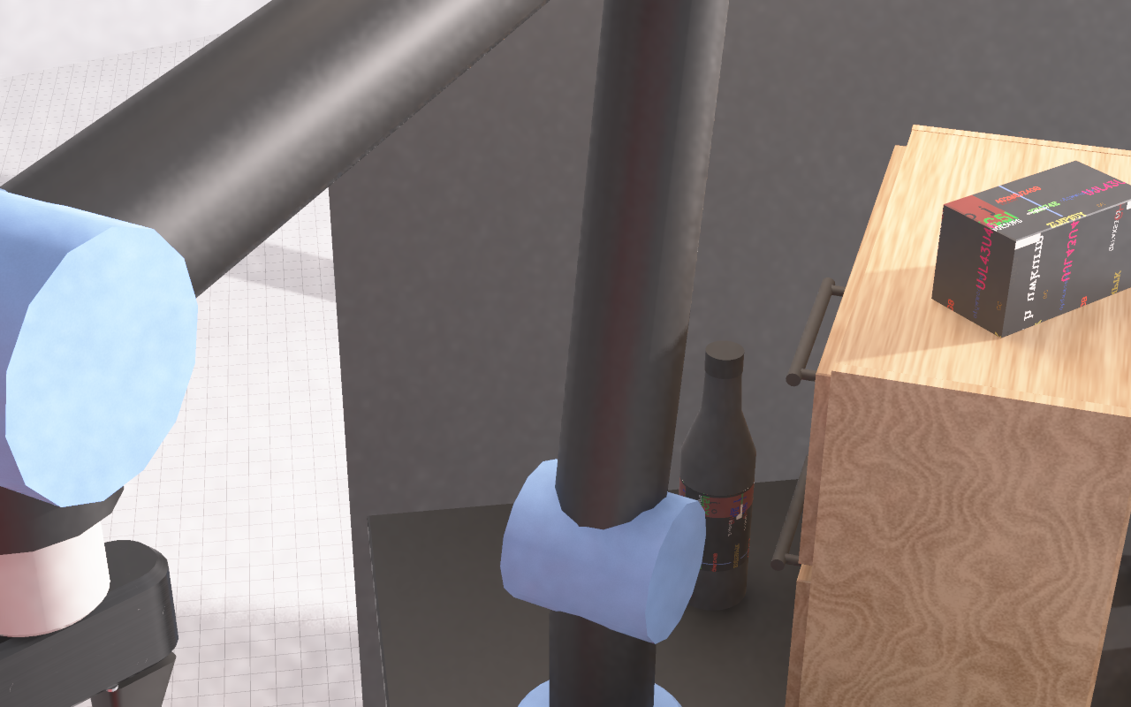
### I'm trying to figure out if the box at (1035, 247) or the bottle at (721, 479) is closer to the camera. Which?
I'd say the box.

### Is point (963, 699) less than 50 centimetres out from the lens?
Nope

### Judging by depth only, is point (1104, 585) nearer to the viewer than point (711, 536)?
Yep

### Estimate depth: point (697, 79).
Maybe 106 centimetres.

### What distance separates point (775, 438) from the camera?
About 201 centimetres from the camera.

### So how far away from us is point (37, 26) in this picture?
That's 427 centimetres.

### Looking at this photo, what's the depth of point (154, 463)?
286 centimetres.

